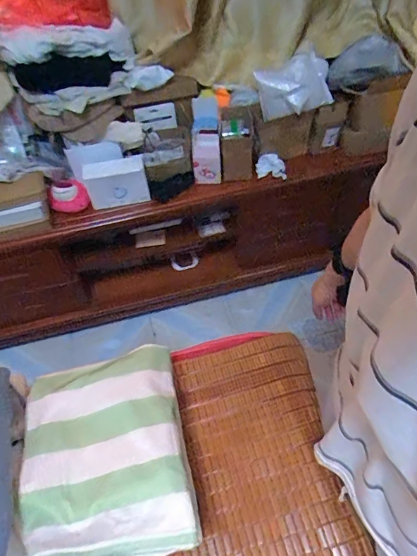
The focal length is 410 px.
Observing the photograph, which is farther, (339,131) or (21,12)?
(339,131)

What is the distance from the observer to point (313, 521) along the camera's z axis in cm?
69.3

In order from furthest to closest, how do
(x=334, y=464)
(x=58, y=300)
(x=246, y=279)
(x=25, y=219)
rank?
(x=246, y=279), (x=58, y=300), (x=25, y=219), (x=334, y=464)

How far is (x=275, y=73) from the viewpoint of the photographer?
1.054 metres

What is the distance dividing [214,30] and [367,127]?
1.604 ft

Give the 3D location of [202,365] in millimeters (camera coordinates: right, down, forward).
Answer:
(-13, 189, 873)

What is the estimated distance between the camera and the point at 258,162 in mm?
1120

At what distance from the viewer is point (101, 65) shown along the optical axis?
103.3 centimetres

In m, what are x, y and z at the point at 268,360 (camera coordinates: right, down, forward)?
(0.126, 0.175, 0.857)

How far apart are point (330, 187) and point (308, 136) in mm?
186

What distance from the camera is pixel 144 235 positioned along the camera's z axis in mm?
1304

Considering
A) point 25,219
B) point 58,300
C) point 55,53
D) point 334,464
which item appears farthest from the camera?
point 58,300

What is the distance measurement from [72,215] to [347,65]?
838mm

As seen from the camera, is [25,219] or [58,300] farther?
[58,300]

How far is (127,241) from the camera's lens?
128.3 centimetres

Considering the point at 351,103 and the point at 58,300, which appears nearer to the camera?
the point at 351,103

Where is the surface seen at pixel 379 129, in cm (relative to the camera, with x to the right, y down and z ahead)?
(48.4, -42.2, 114.9)

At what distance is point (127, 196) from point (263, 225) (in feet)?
1.462

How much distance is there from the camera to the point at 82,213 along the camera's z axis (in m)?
1.116

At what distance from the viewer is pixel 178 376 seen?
881mm

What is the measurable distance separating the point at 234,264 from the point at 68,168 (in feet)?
2.165

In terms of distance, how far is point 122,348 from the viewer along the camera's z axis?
1433mm

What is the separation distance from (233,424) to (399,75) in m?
0.961
